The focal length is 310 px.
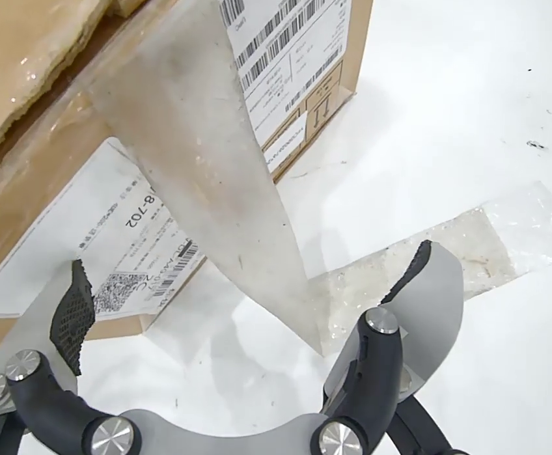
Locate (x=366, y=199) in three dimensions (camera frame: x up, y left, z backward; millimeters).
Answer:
(18, -58, -218)

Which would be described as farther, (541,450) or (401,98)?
(401,98)

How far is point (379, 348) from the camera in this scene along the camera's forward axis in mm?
71

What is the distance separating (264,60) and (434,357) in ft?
0.39

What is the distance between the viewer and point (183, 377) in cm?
20.0

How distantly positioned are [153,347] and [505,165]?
26.5 centimetres

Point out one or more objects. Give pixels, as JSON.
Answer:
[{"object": "tape strip", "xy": [202, 155]}]

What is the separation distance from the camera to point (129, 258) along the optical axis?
13.6 centimetres

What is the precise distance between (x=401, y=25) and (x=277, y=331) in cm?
25.1

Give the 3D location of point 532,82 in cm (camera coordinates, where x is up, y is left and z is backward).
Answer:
(10.1, -17.9, -22.5)

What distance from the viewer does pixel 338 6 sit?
14.6 cm

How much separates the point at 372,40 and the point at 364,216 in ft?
0.48

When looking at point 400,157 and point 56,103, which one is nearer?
point 56,103

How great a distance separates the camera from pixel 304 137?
0.22 metres

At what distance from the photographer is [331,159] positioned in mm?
228

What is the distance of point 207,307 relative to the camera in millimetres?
211

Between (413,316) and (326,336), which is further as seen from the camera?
(326,336)

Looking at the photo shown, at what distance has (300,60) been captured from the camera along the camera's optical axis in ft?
0.49
